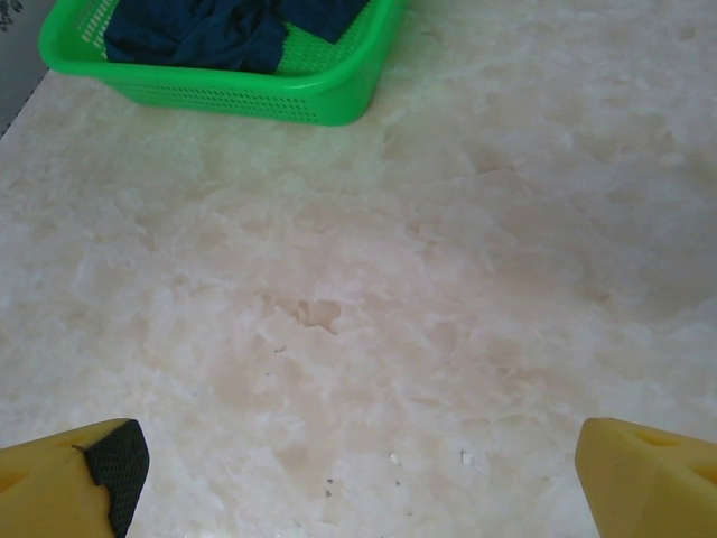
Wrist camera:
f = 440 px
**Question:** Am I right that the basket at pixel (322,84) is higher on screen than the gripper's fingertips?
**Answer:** yes

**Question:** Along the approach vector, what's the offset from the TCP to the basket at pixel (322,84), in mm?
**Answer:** 300

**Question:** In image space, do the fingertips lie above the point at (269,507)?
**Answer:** yes

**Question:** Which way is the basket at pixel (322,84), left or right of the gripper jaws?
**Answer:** left

